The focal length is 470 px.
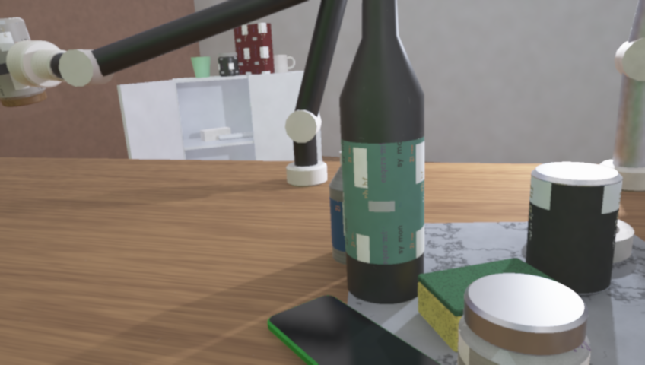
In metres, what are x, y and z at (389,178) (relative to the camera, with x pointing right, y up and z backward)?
(0.057, 0.004, -0.398)

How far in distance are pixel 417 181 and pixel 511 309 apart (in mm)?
203

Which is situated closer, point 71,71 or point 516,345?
point 516,345

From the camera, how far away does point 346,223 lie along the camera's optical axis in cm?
43.7

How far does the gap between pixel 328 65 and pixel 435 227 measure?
35.4 cm

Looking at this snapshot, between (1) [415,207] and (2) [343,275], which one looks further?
(2) [343,275]

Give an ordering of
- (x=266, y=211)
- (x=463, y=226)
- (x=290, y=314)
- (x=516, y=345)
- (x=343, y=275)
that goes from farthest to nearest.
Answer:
(x=266, y=211) > (x=463, y=226) > (x=343, y=275) > (x=290, y=314) > (x=516, y=345)

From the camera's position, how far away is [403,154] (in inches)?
15.56

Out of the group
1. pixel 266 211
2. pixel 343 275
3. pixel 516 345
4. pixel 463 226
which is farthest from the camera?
pixel 266 211

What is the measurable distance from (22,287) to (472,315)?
0.489 meters

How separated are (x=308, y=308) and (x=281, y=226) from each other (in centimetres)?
24.5

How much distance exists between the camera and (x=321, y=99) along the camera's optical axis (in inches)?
32.48

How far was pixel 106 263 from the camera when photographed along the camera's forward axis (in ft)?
1.824

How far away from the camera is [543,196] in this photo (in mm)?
419

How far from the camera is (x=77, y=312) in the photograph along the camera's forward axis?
1.465 feet

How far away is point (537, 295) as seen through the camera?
22.8 centimetres

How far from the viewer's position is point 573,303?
21.9cm

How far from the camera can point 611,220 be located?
1.331 feet

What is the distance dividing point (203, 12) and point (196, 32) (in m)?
0.033

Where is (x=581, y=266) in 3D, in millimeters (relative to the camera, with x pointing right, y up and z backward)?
(229, -74, -413)

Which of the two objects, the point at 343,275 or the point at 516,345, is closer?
the point at 516,345

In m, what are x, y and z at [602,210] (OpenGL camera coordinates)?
(0.239, -0.024, -0.399)

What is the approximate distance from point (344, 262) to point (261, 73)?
167.5 cm
